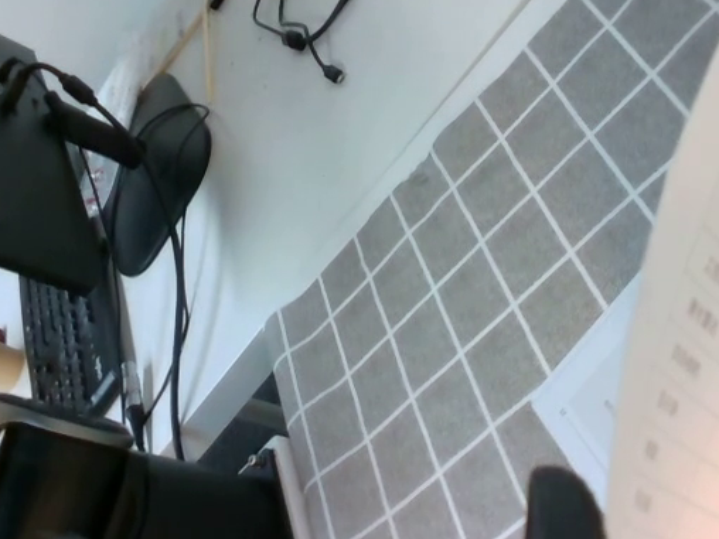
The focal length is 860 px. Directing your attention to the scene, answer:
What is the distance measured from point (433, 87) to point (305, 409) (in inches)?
8.81

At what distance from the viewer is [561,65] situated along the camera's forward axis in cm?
47.1

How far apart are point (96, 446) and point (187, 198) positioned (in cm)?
39.7

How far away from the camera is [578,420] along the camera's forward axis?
0.379m

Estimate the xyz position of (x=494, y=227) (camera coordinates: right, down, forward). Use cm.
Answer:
(7.4, -2.3, 46.8)

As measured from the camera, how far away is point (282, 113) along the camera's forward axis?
2.340 feet

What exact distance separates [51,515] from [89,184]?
606mm

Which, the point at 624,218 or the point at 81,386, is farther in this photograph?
the point at 81,386

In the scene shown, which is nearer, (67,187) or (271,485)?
(271,485)

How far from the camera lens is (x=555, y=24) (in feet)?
1.598

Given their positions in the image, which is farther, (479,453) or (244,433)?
(244,433)

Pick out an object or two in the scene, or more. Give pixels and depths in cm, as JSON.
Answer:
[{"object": "monitor", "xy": [2, 164], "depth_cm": 69.7}, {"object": "keyboard", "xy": [65, 350], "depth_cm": 85.7}]

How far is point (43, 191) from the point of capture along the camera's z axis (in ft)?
2.316

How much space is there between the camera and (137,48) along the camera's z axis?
3.479 feet

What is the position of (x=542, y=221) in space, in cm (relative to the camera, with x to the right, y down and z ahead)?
(9.5, -2.5, 44.2)

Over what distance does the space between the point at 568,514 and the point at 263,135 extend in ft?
2.131

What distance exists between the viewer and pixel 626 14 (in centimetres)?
44.6

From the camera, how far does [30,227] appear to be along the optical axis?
2.148ft
